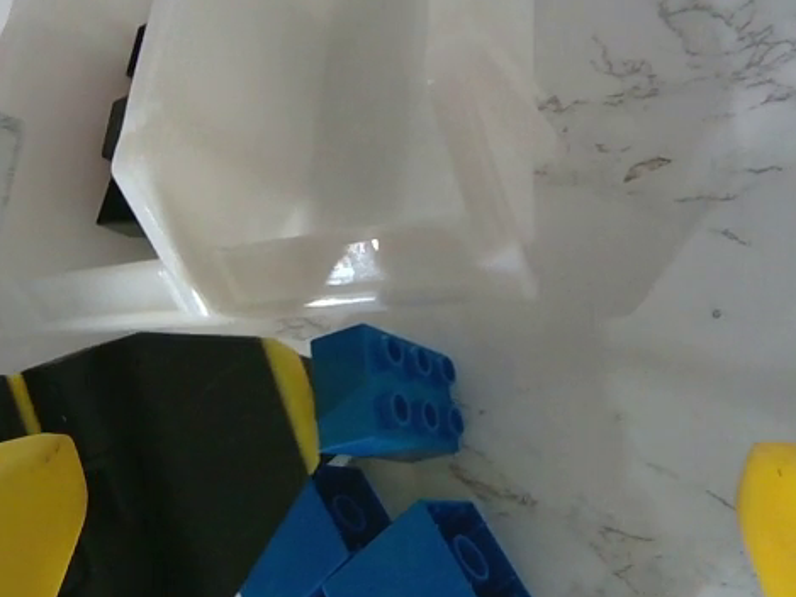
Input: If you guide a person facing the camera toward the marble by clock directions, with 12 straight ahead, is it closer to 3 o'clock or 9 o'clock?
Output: 9 o'clock
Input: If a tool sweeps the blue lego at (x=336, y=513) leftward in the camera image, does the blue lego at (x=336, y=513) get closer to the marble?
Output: no
